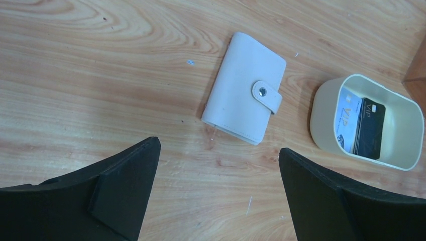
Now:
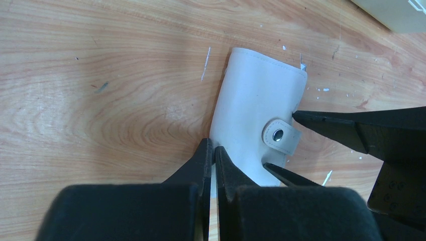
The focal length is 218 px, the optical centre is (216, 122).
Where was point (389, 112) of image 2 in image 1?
moved
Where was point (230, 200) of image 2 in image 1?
on the gripper
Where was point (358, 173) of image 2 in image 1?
out of view
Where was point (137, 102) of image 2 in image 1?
[213, 231]
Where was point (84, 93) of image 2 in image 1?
[190, 229]
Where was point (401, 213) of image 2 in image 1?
out of view
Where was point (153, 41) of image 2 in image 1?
[223, 198]
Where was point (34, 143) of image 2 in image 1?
out of view
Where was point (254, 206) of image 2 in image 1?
on the gripper
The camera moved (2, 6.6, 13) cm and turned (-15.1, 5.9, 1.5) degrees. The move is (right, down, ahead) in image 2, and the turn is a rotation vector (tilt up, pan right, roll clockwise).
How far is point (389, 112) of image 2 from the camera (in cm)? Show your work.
Same point in image 1: it moved, so can't triangulate
Depth ~ 12.9 cm
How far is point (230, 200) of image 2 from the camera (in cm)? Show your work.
Same point in image 1: it moves with the camera, so can't triangulate
Depth ~ 4.1 cm
